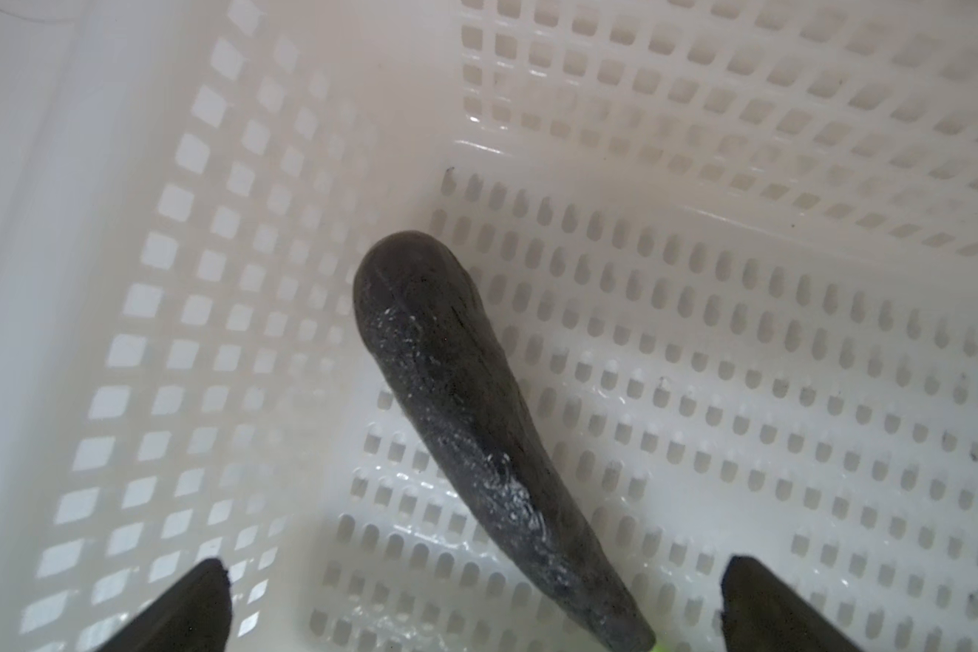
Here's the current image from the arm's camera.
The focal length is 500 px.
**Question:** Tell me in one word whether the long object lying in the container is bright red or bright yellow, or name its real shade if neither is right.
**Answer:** Black

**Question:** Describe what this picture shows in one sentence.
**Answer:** A long, dark, tapered object, thicker and rounded at one end, lies in a white plastic basket full of holes, with two dark gripper tips at the bottom edge of the view.

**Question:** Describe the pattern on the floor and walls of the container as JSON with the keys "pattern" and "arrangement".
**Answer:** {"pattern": "many small holes", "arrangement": "regular rows"}

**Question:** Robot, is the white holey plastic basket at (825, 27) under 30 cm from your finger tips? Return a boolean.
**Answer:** true

